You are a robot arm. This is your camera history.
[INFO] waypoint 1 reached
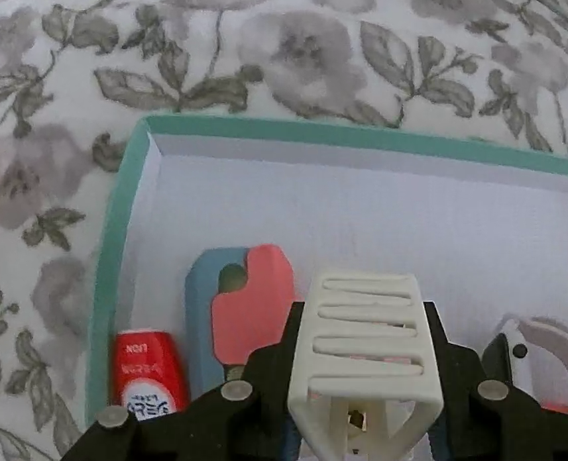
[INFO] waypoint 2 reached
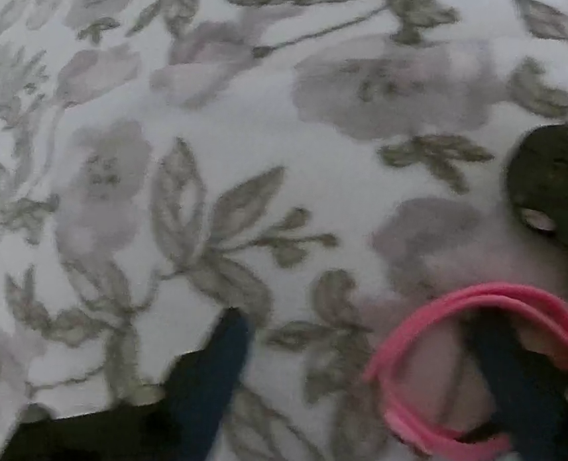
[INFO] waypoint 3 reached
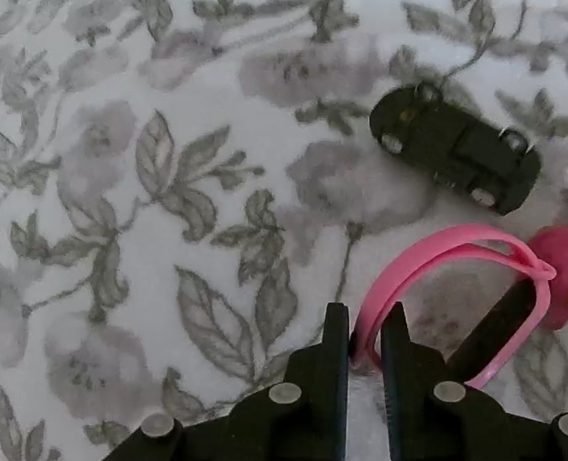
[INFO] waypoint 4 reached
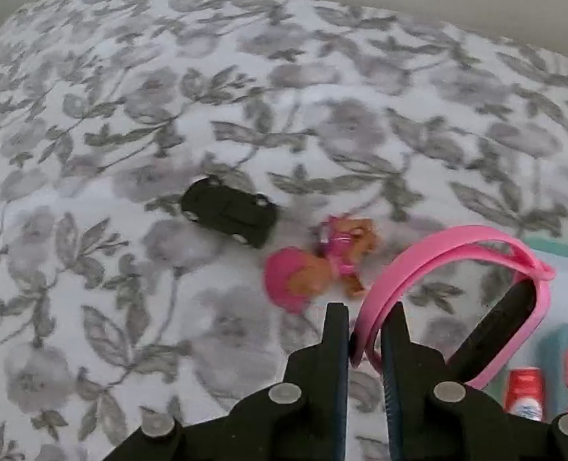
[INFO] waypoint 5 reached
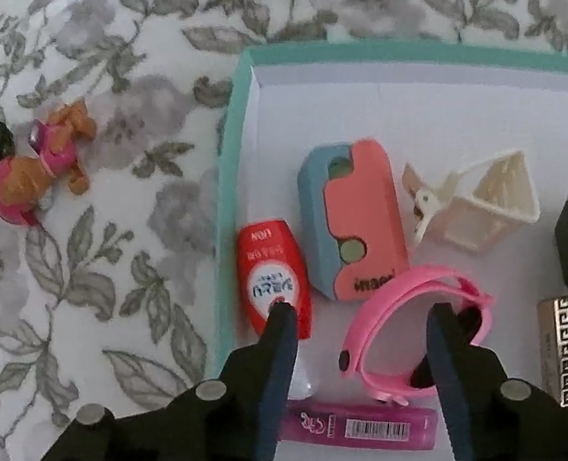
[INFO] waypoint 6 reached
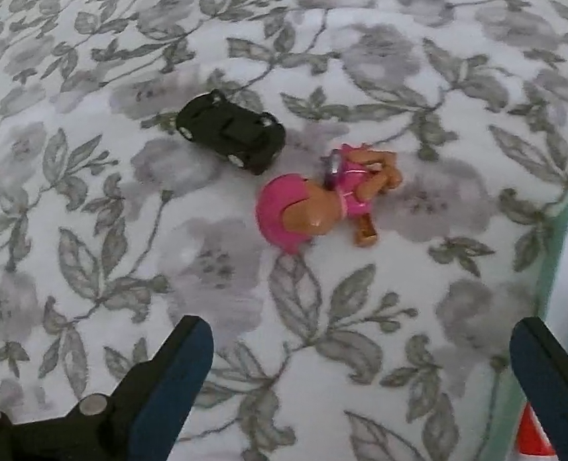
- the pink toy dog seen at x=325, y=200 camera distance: 20.6 cm
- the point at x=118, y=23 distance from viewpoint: 34.1 cm
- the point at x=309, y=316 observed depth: 21.2 cm
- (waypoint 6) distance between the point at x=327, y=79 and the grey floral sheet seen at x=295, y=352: 18.1 cm
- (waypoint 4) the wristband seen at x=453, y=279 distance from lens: 26.1 cm
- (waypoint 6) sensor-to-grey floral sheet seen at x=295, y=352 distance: 20.6 cm
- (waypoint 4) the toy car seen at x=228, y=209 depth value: 28.2 cm
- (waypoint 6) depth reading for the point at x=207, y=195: 24.9 cm
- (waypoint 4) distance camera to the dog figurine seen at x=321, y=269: 25.0 cm
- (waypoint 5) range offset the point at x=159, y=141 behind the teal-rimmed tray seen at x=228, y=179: 4.3 cm
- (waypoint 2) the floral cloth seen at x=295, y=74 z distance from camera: 15.2 cm
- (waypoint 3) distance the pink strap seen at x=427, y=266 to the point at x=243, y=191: 10.6 cm
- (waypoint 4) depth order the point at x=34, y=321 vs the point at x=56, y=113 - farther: the point at x=56, y=113
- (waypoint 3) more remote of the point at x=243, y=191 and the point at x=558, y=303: the point at x=243, y=191
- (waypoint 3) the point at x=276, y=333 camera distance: 17.2 cm
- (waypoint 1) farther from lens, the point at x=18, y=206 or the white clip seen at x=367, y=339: the point at x=18, y=206
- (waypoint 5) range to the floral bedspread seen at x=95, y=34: 25.4 cm
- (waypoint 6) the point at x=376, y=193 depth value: 23.3 cm
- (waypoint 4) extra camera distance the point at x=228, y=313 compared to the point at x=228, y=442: 20.6 cm
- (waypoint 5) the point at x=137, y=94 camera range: 23.0 cm
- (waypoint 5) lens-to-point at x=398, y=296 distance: 14.4 cm
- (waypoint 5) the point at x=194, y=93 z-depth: 22.5 cm
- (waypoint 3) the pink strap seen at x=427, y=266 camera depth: 11.3 cm
